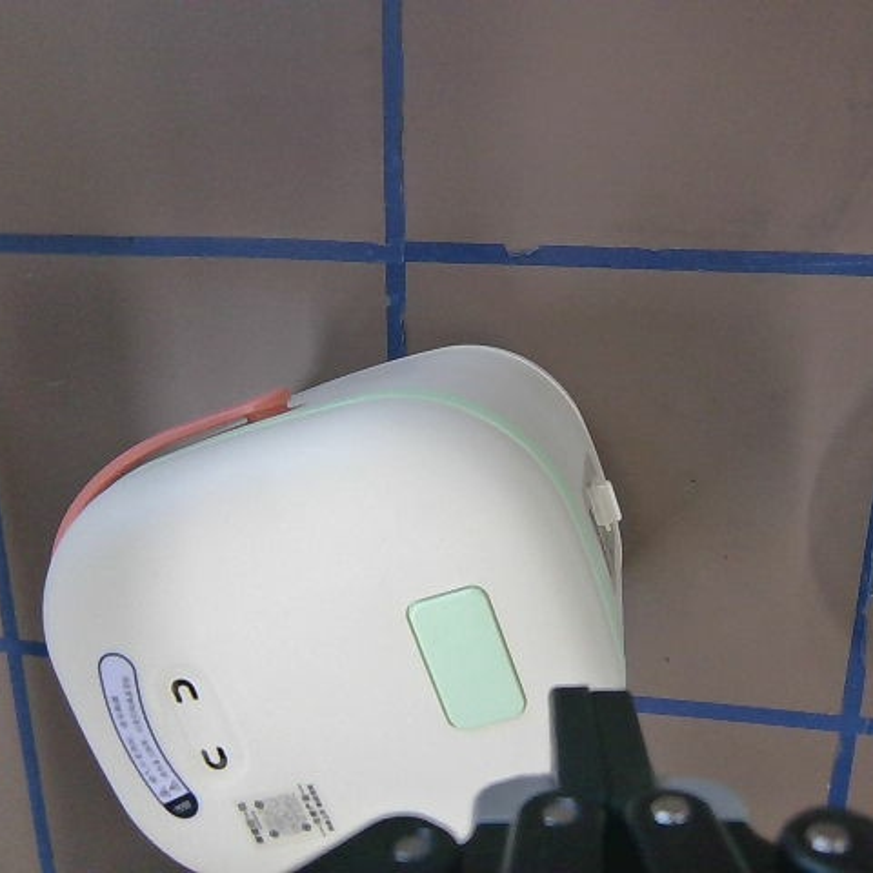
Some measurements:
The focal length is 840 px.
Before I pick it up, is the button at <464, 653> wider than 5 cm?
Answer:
no
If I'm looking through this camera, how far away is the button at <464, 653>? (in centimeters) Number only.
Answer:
25.4
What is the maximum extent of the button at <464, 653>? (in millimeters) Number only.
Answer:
44
